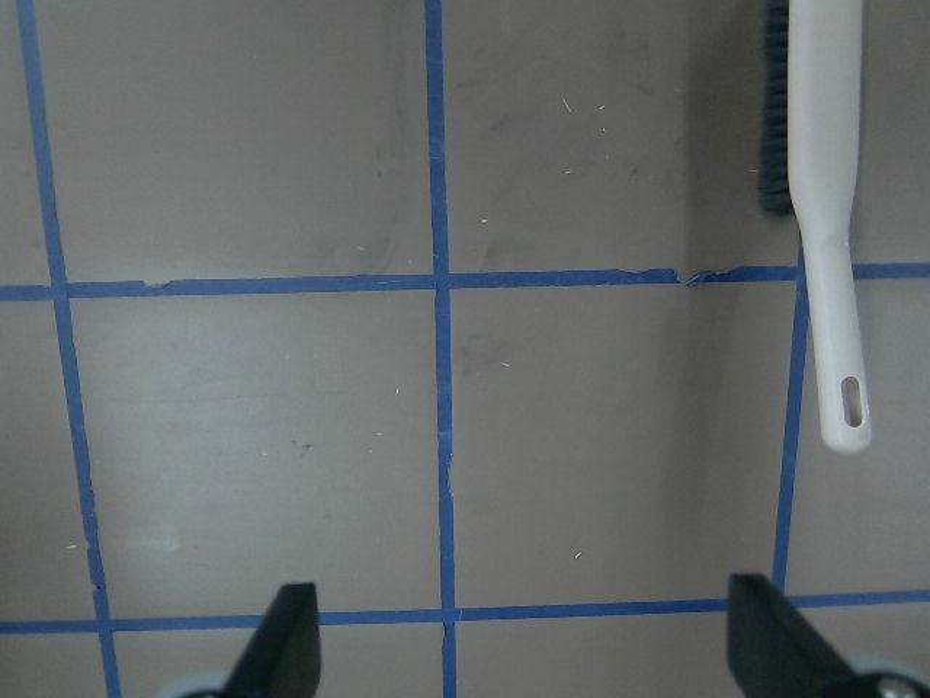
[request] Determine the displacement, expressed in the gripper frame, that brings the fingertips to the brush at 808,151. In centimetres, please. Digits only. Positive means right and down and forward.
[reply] +17, -14, +23
